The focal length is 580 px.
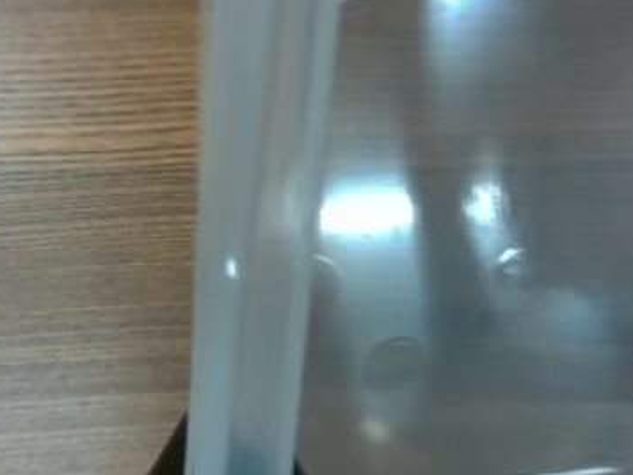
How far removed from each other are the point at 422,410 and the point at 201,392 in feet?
0.268

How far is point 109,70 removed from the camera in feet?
0.597

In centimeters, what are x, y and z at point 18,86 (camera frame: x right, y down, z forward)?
(-9.9, -5.0, 17.9)

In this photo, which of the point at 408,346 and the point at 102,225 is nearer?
the point at 102,225

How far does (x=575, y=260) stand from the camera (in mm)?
219

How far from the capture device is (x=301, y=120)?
0.194m

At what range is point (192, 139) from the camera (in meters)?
0.191

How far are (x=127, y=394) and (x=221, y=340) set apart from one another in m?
0.041

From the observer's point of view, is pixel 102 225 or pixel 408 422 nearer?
pixel 102 225

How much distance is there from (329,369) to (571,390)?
9.1 centimetres

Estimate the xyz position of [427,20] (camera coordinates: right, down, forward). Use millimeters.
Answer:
(35, -71, 194)

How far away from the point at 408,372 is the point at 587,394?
0.069 metres

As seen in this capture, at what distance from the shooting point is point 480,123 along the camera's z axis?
204mm

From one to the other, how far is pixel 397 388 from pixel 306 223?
7.1 centimetres

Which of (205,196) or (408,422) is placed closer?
(205,196)

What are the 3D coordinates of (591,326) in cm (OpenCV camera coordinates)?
(9.8, 3.2, 22.6)

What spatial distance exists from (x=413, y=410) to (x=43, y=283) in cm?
14.3

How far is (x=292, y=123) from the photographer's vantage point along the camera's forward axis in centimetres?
19.4

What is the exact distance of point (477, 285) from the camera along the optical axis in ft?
0.707

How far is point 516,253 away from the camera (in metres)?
0.215

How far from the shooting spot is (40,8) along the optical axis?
17.4 centimetres
